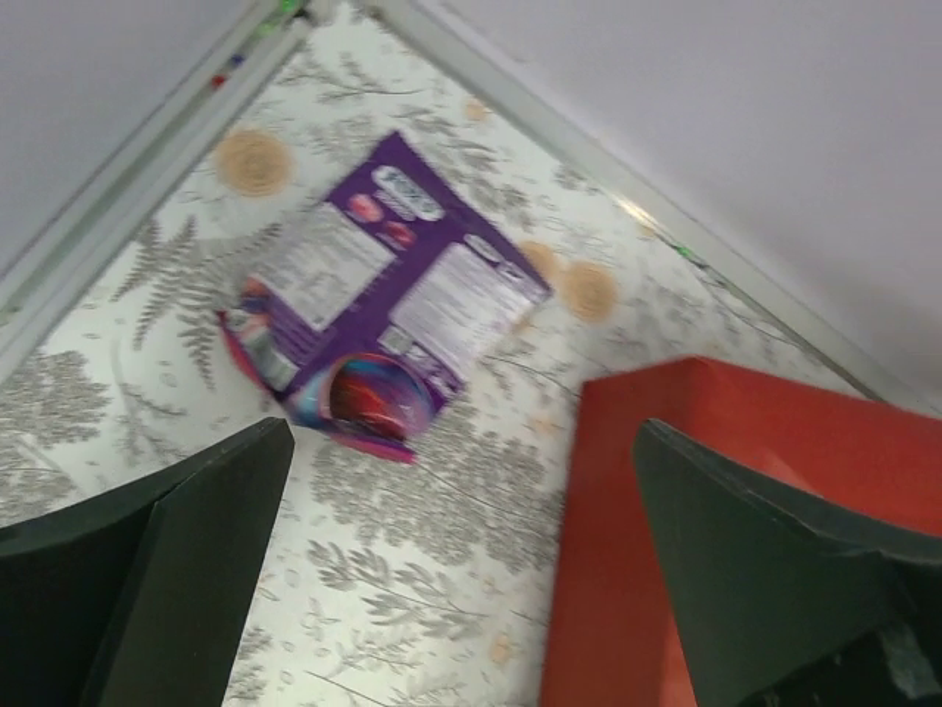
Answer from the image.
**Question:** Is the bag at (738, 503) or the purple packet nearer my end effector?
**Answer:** I'd say the bag.

